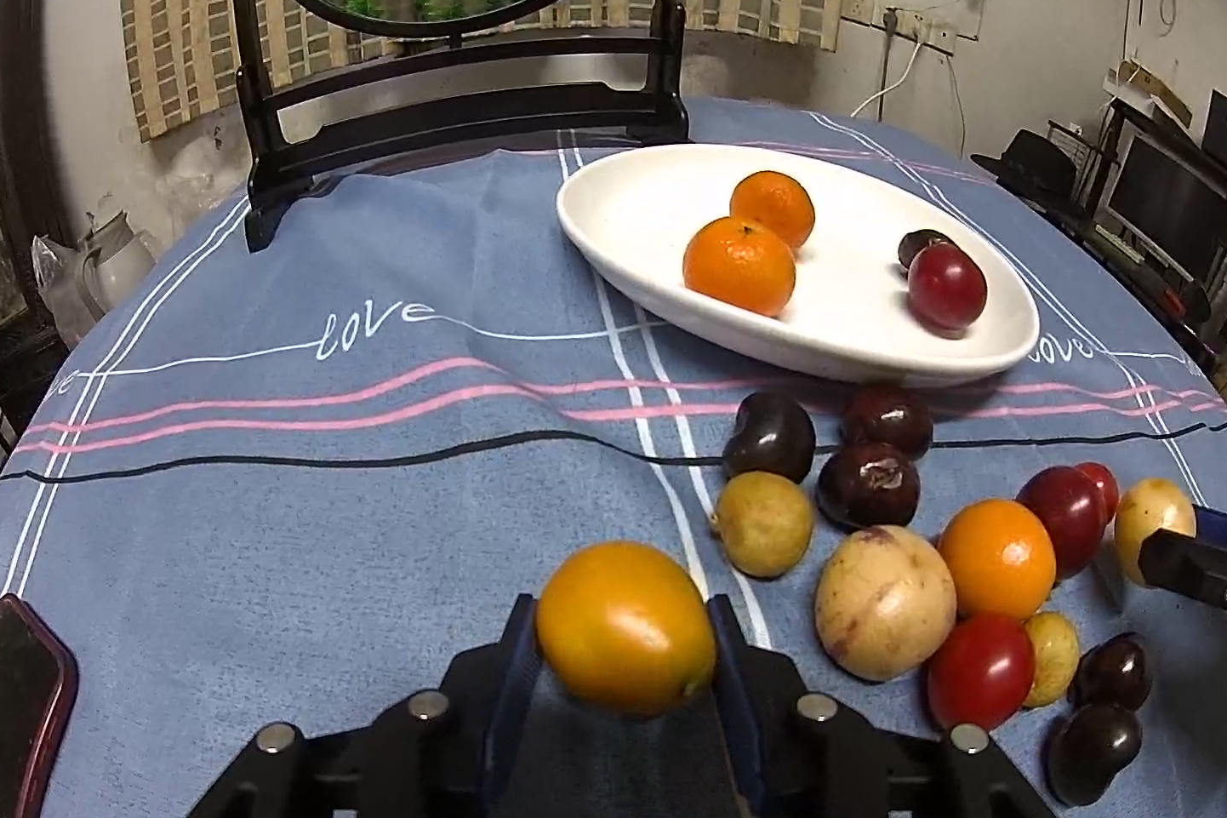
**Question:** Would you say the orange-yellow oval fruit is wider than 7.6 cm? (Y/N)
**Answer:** N

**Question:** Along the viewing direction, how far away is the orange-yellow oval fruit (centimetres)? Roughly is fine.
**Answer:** 10 cm

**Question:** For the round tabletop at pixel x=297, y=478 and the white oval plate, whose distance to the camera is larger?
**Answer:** the white oval plate

